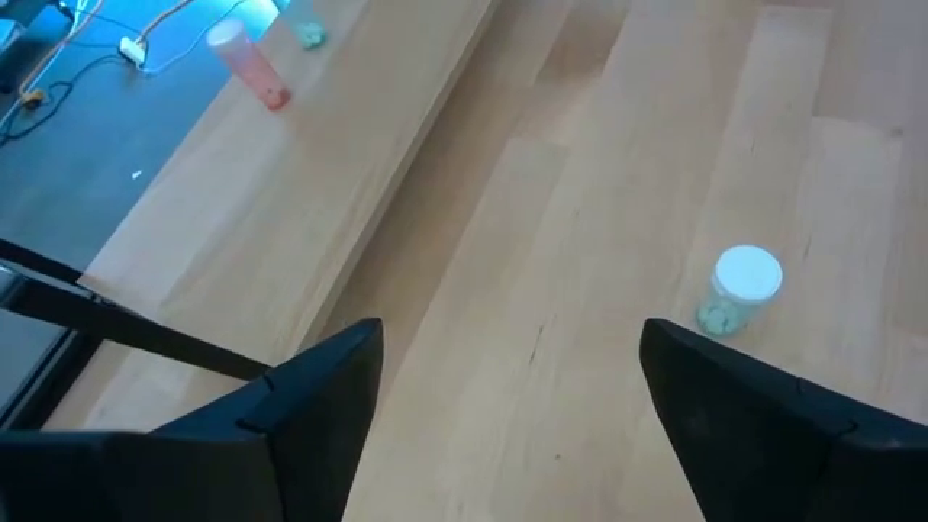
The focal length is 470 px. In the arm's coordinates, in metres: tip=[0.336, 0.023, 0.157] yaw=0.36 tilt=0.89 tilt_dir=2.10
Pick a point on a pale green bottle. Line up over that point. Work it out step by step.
Pale green bottle: at (740, 290)
Spot straight below the gripper: (550, 455)
Error right in the image ≈ 0.091 m
Error up in the image ≈ 0.054 m
Image right, in the arm's axes = (cos(yaw), sin(yaw)) = (cos(0.36), sin(0.36)) = (0.936, 0.352)
Image up, in the arm's axes = (-sin(yaw), cos(yaw)) = (-0.352, 0.936)
Move = error right * image right + error up * image up = 0.091 * (0.936, 0.352) + 0.054 * (-0.352, 0.936) = (0.066, 0.083) m
Target = tip + move = (0.336, 0.023) + (0.066, 0.083) = (0.402, 0.106) m
Distance to move = sqrt(0.066^2 + 0.083^2) = 0.106 m
Lined up before moving (within 0.02 m)? 0.106 >= 0.02, so no
